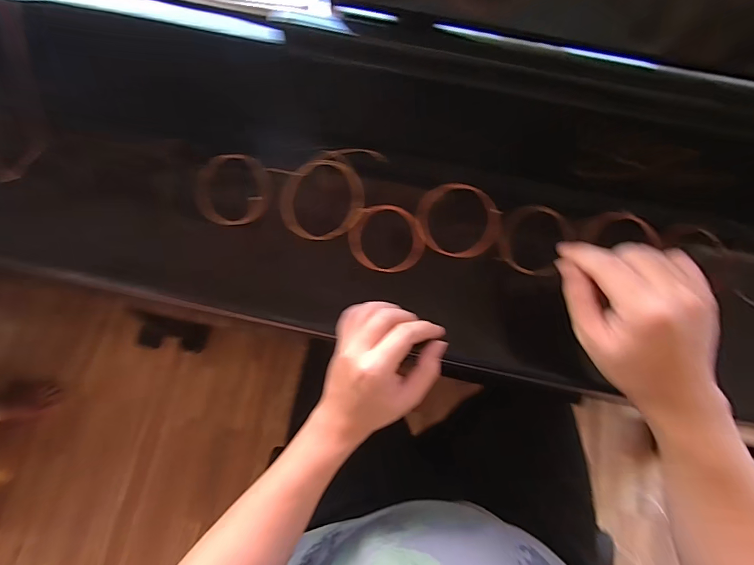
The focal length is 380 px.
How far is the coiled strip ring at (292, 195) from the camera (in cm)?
36.9
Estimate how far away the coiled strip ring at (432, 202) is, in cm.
37.1
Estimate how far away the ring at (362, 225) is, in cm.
36.6
